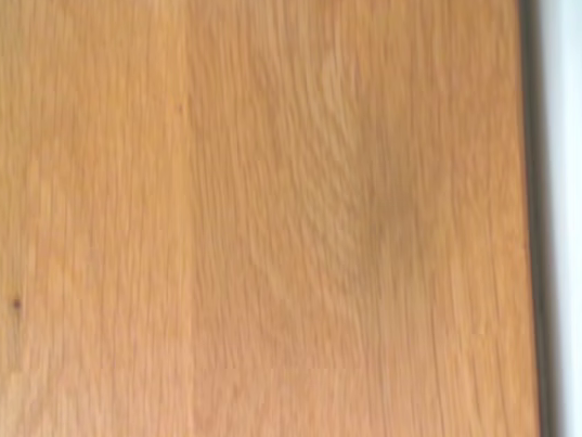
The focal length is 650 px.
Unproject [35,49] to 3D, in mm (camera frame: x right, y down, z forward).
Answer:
(-76, -50, 198)

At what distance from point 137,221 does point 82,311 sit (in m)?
0.03

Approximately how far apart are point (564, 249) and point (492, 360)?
1.52 inches

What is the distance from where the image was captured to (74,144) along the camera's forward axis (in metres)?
0.20

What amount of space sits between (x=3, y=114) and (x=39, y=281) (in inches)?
2.00

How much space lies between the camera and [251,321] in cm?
19.2

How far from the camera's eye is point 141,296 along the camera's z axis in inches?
7.63

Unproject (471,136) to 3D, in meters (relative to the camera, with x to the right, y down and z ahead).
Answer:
(0.054, -0.024, 0.191)

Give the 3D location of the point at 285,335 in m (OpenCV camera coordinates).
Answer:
(-0.002, 0.034, 0.191)

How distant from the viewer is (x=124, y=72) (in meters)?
0.20

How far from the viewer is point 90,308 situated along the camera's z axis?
0.638 ft

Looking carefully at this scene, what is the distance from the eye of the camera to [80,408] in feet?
0.64

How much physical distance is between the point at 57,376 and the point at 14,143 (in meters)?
0.07

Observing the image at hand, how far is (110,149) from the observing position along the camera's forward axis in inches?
7.71

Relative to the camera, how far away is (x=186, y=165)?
195 mm

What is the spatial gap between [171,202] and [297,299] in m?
0.05

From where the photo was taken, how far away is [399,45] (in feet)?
0.63

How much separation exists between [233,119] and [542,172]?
9.3 cm
